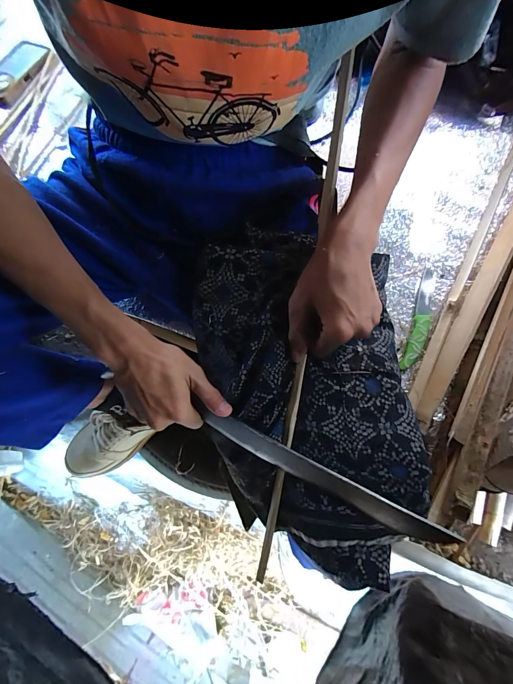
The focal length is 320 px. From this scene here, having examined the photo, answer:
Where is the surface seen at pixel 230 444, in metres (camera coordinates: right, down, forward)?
(-0.030, 0.118, 0.363)

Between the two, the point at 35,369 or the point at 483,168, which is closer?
the point at 35,369

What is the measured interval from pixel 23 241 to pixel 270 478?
0.332 m

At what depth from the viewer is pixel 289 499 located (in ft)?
1.089

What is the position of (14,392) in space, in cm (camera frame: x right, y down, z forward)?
(-28.6, 5.9, 37.3)

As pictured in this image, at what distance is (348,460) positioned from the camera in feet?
1.036

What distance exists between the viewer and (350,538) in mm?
310

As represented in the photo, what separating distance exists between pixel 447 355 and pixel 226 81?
41.8cm

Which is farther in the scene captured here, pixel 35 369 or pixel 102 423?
pixel 102 423

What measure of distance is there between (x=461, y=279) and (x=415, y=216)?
5.27 inches

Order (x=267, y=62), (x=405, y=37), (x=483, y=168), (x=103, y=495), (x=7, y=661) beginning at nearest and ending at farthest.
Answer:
(x=267, y=62) → (x=405, y=37) → (x=7, y=661) → (x=483, y=168) → (x=103, y=495)

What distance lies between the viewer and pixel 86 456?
0.548m

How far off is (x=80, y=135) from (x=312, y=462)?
0.442 meters

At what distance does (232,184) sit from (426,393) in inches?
14.21

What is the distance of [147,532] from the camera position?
0.874 m

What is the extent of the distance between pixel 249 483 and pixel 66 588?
2.713 feet

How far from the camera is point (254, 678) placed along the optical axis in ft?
2.574

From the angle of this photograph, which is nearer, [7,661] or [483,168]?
[7,661]

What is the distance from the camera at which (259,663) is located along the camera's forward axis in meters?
0.797

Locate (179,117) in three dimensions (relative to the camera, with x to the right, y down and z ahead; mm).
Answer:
(-64, -188, 264)

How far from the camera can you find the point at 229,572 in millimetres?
832

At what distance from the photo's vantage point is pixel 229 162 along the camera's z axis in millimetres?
331

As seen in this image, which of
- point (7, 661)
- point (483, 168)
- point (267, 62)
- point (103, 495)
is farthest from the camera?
point (103, 495)
